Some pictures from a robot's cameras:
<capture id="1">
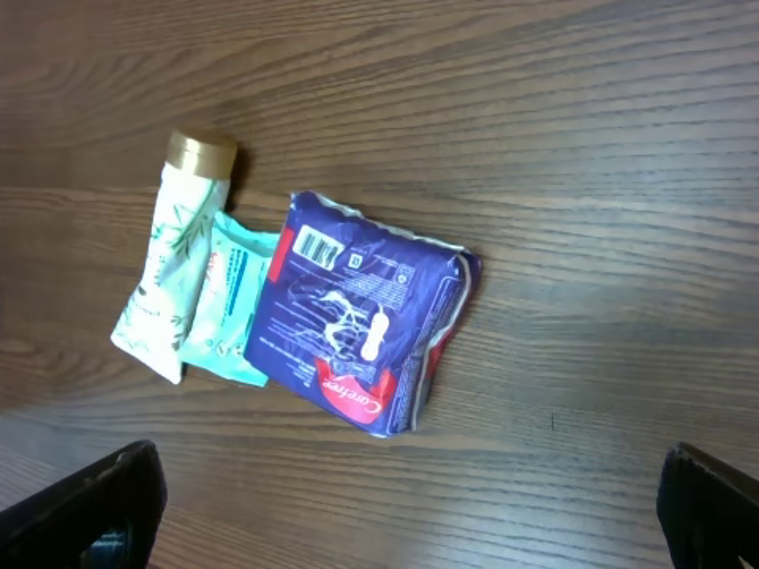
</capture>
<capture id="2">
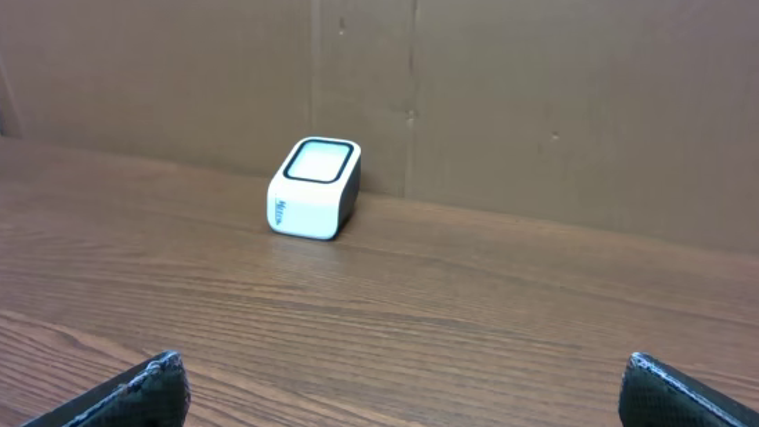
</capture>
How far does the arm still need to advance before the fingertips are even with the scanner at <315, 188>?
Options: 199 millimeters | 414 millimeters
414 millimeters
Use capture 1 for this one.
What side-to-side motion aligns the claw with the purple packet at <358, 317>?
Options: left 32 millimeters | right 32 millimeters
left 32 millimeters
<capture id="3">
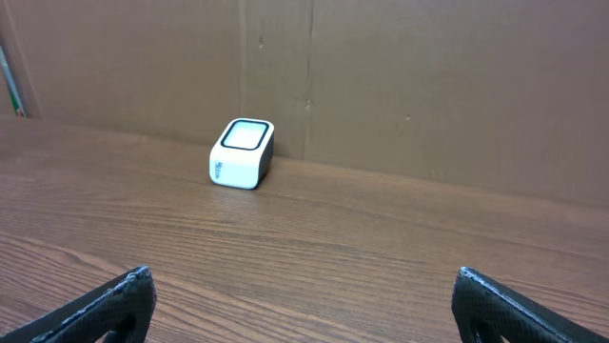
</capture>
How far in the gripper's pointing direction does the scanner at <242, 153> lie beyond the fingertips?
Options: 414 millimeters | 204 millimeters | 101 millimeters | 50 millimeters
414 millimeters
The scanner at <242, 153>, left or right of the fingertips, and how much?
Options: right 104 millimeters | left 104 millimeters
left 104 millimeters
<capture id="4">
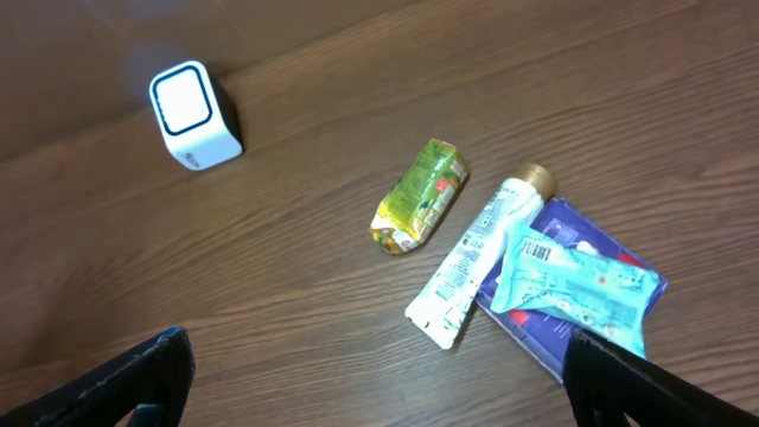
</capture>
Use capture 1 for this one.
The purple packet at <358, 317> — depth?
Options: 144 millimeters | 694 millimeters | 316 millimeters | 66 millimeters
316 millimeters
